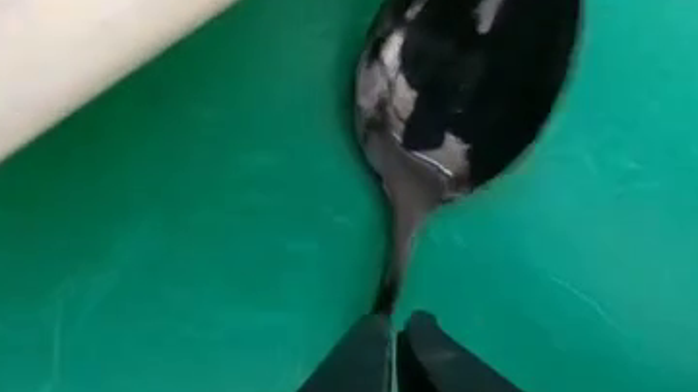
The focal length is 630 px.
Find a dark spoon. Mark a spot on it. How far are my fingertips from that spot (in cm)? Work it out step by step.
Where the fingertips would meet: at (407, 346), depth ≈ 10.9 cm
Dark spoon: at (470, 51), depth ≈ 10.2 cm
Forward = object depth - fingertip depth = 10.2 - 10.9 = -0.7 cm
Right of the fingertips ≈ 1.0 cm
Down from the fingertips ≈ -4.9 cm
Distance = √(forward² + right² + down²) = √((-0.7)² + 1.0² + (-4.9)²) = 5.0 cm
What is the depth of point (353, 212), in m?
0.116
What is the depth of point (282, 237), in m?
0.116
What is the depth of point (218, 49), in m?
0.107
